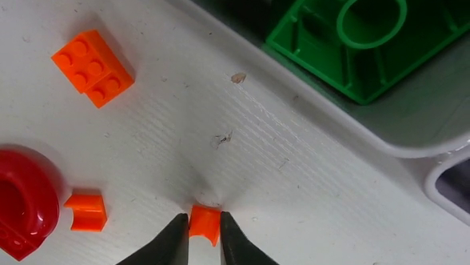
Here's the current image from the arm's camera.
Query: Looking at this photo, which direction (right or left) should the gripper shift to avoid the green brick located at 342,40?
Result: left
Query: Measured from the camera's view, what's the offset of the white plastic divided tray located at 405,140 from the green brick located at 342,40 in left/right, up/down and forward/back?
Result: right: 0.01m, down: 0.02m, back: 0.01m
